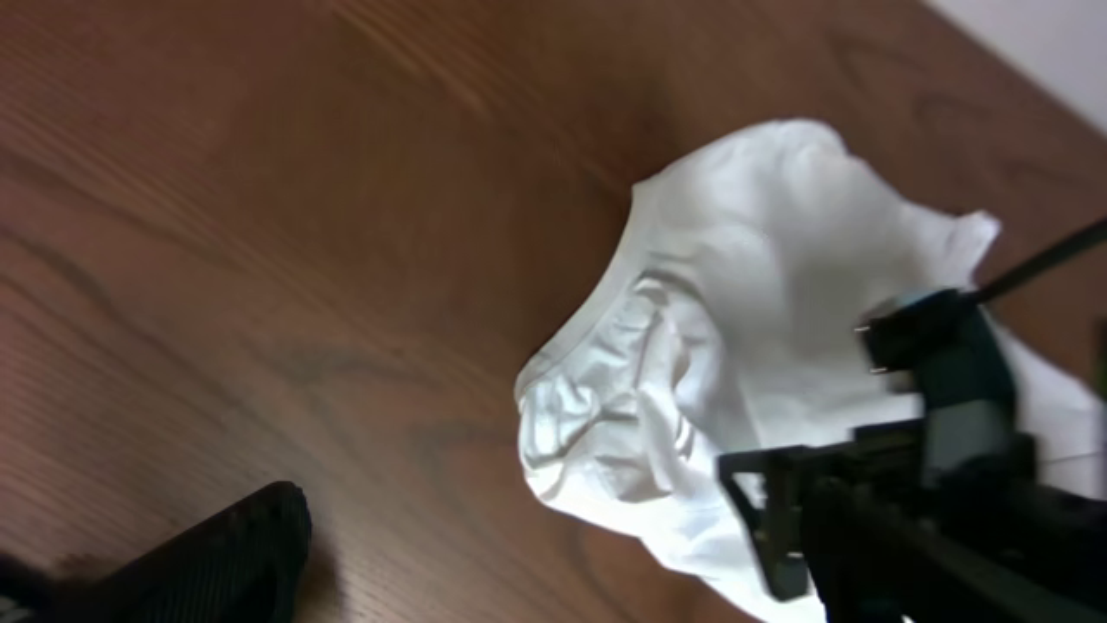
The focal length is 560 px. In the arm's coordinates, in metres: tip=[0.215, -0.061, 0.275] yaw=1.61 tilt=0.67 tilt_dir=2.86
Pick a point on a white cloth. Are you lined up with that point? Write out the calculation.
White cloth: at (701, 364)
Going straight down, the gripper lands at: (449, 436)
Error right in the picture ≈ 0.157 m
Error up in the picture ≈ 0.048 m
Picture right, in the arm's axes = (cos(yaw), sin(yaw)) = (cos(1.61), sin(1.61)) = (-0.039, 0.999)
Picture up, in the arm's axes = (-sin(yaw), cos(yaw)) = (-0.999, -0.039)
Move = error right × picture right + error up × picture up = 0.157 × (-0.039, 0.999) + 0.048 × (-0.999, -0.039) = (-0.054, 0.155) m
Target = tip + move = (0.215, -0.061) + (-0.054, 0.155) = (0.161, 0.094) m
Distance to move = √((-0.054)² + 0.155²) = 0.164 m
Lined up (within 0.02 m)? 0.164 ≥ 0.02, so no
